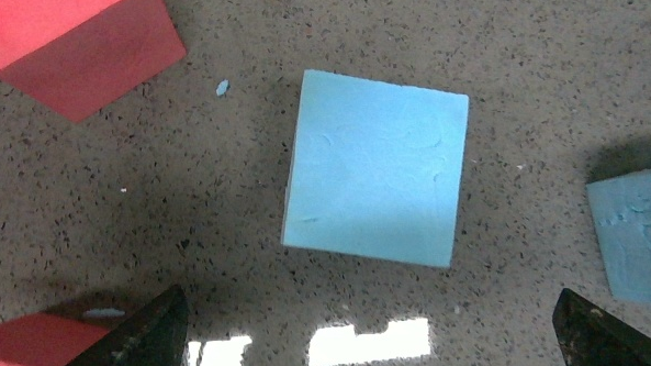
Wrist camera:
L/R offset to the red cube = Left 9.0 cm
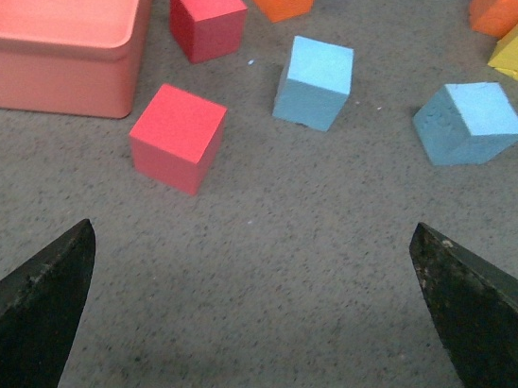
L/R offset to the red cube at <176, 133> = Left 4.0 cm
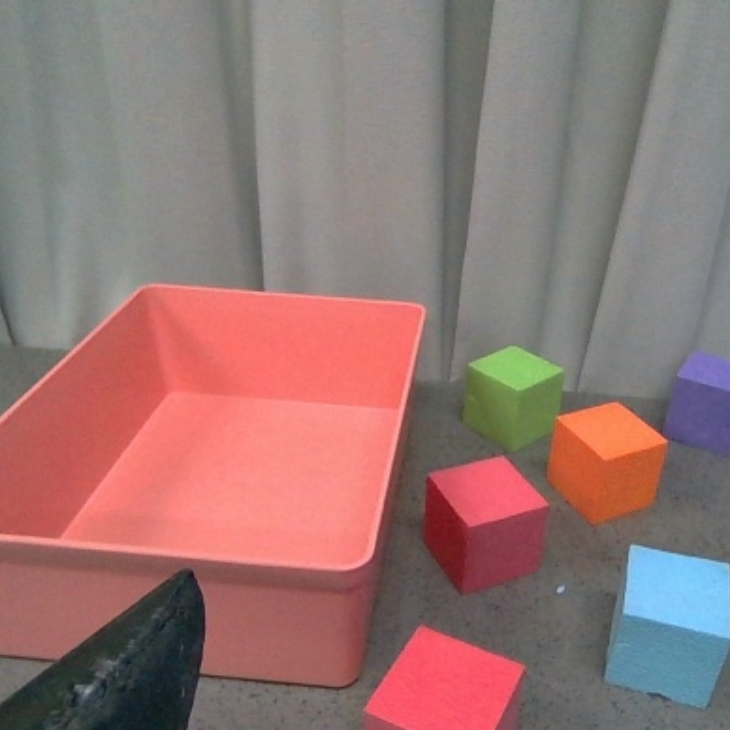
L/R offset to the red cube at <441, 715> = Left 1.1 cm
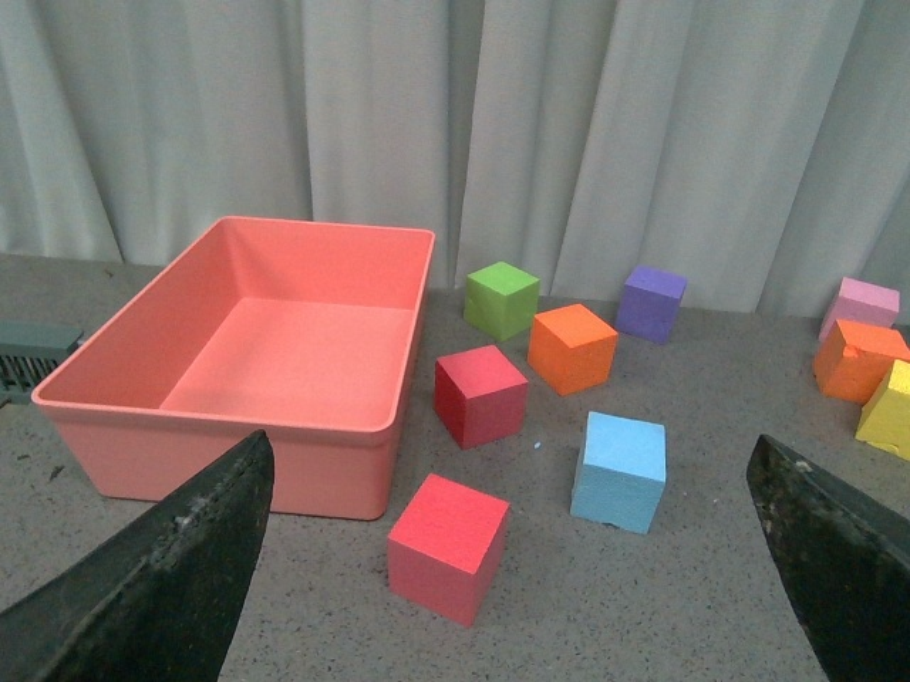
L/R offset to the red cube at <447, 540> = Left 1.4 cm
